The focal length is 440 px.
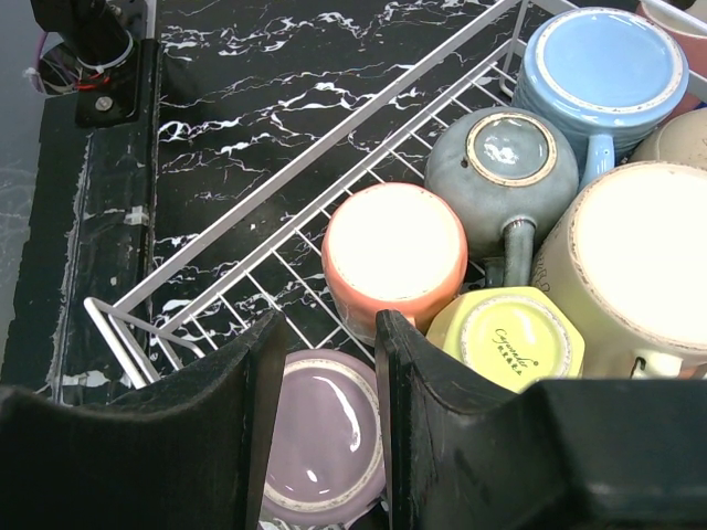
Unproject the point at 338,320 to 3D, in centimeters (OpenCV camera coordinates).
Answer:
(-1.3, 4.3, 36.2)

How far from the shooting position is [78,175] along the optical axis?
451mm

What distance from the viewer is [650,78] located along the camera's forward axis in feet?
0.891

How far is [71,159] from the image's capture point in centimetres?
46.0

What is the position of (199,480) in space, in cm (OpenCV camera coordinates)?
(-2.3, 3.1, 6.3)

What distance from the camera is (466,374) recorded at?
87mm

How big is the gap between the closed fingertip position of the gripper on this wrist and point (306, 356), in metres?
0.082

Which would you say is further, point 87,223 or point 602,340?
point 87,223

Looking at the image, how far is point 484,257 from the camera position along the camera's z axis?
0.296m

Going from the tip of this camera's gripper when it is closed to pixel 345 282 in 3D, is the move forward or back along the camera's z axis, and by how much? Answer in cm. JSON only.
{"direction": "forward", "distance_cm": 8.6}

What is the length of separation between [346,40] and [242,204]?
303 mm

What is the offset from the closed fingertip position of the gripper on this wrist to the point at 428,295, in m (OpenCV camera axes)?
(0.047, -0.003, 0.079)

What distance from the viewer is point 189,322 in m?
0.378

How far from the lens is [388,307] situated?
0.230m

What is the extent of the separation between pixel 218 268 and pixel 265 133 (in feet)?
0.505

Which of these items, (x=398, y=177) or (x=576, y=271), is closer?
(x=576, y=271)

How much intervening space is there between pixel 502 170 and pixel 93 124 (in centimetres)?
44.7

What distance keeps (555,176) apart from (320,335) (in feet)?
0.698

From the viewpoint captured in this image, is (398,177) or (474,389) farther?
(398,177)

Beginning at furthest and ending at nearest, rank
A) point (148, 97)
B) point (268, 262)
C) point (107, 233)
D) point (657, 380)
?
point (148, 97), point (107, 233), point (268, 262), point (657, 380)

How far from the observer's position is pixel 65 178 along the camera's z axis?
1.481 feet

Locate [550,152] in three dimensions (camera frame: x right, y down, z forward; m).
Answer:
(0.116, -0.069, 0.255)

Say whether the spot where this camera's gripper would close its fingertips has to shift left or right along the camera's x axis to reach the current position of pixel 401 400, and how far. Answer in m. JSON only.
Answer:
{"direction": "right", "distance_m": 0.018}

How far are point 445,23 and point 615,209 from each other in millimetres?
368

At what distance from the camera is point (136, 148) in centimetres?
46.1

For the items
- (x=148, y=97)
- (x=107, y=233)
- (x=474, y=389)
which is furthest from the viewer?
(x=148, y=97)

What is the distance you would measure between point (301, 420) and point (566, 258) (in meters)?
0.152
